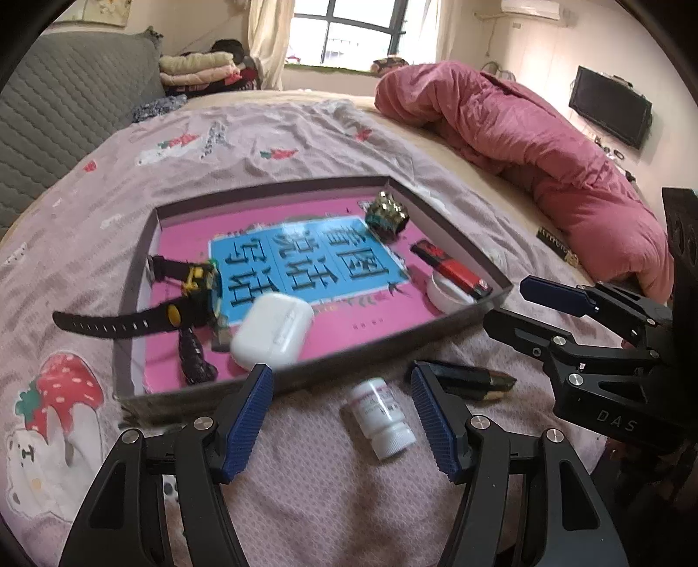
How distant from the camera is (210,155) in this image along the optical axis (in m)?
0.399

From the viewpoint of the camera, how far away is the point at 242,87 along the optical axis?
130.1 centimetres

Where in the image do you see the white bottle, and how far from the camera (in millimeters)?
(381, 419), 142 millimeters

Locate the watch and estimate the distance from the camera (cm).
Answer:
(192, 301), 14.5 cm

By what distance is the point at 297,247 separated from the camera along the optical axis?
0.248 metres

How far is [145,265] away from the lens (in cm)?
19.4

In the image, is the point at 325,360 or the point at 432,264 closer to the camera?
the point at 325,360

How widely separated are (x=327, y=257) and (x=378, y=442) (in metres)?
0.163

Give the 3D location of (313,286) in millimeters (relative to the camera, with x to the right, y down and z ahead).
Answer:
(-25, -10, 215)

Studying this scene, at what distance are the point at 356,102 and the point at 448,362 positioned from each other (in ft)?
4.633

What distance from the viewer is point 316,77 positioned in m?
2.062

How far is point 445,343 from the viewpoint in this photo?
19.8cm

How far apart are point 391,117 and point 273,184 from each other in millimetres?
879

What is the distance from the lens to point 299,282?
217mm

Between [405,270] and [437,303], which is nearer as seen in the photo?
[437,303]

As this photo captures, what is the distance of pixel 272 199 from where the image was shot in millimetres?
293

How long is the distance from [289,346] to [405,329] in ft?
0.231

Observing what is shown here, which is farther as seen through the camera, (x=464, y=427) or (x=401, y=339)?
(x=401, y=339)

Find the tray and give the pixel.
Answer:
(135, 279)

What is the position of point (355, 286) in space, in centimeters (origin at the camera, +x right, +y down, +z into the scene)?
(0.9, -1.1, 22.3)
